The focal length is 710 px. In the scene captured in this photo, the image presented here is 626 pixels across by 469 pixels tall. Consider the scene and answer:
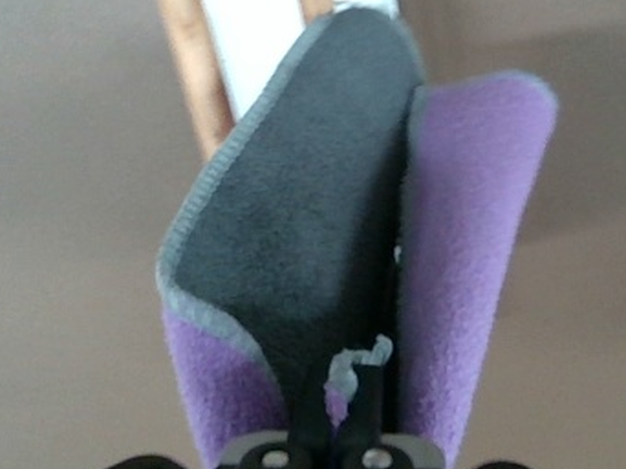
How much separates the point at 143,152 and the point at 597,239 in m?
0.26

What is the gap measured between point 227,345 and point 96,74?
0.799ft

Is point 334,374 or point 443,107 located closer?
point 334,374

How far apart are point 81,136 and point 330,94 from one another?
0.733ft

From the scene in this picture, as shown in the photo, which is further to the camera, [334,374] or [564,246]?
[564,246]

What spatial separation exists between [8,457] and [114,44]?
29.4 cm

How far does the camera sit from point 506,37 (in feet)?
1.16

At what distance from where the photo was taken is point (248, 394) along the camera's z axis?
0.623 feet

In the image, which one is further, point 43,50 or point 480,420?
point 480,420

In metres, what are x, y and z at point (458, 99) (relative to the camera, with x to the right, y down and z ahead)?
(0.049, -0.046, 0.235)

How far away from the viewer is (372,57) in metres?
0.23

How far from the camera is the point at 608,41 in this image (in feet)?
1.14

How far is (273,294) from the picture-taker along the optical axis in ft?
0.68

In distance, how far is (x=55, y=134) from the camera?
1.321ft

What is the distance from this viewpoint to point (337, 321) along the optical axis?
21.5 cm

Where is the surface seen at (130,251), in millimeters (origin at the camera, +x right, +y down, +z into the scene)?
(-105, 9, 430)

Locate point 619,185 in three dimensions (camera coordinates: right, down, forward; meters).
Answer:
(0.172, -0.027, 0.381)

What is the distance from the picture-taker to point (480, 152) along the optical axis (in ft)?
0.70

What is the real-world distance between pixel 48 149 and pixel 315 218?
24.3 centimetres

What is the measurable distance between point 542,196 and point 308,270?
8.67 inches

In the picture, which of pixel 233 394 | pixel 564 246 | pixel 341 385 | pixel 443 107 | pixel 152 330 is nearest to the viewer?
pixel 341 385

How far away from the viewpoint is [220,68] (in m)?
0.25

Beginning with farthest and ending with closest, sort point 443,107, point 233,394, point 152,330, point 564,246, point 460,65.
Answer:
point 152,330 → point 564,246 → point 460,65 → point 443,107 → point 233,394
